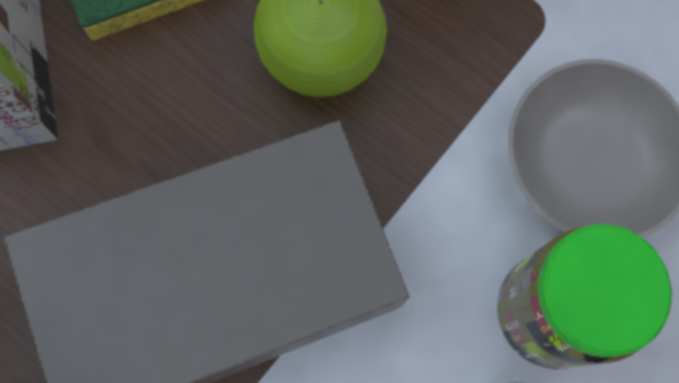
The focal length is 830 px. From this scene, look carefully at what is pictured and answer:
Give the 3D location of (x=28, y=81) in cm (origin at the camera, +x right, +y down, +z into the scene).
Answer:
(-17.2, -6.1, 47.2)

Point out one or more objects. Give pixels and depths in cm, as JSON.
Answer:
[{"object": "box", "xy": [202, 276], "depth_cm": 43.9}, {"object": "bowl", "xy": [602, 148], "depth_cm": 51.3}]

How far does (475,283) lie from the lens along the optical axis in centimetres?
49.5

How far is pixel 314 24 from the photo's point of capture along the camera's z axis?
45.7cm

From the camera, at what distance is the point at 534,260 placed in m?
0.417

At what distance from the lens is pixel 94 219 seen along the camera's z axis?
44.5 centimetres

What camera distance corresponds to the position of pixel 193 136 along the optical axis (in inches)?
20.22

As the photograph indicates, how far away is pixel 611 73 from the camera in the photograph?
0.505m

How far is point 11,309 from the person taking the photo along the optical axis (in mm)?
486

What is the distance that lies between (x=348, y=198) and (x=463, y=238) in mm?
90

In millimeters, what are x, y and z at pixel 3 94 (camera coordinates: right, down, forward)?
(-171, -50, 434)

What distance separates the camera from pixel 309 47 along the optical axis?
1.505 feet

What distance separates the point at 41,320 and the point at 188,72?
0.176 m
